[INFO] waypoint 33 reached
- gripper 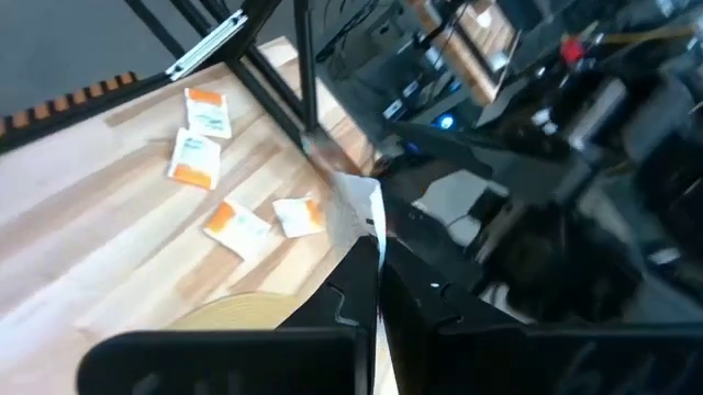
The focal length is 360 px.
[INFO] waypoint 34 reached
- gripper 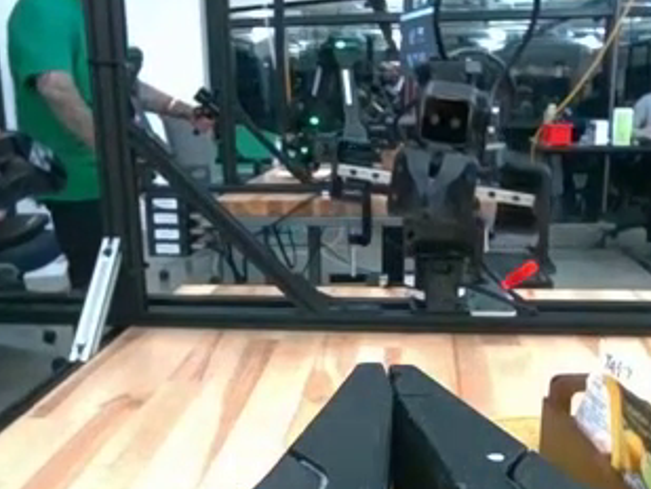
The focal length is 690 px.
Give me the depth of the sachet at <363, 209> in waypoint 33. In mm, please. About 103 mm from the camera.
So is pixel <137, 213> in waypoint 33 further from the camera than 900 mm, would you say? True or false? False.
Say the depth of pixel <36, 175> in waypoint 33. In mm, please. Roughly 400 mm.
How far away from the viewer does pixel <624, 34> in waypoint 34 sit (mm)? That's 4334 mm.
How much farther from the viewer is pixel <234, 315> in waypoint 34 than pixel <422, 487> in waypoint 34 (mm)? Roughly 711 mm farther from the camera.
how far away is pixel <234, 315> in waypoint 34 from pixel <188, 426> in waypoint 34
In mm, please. Around 254 mm, point to point.
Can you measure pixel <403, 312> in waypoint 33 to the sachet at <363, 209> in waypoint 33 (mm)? It comes to 33 mm.
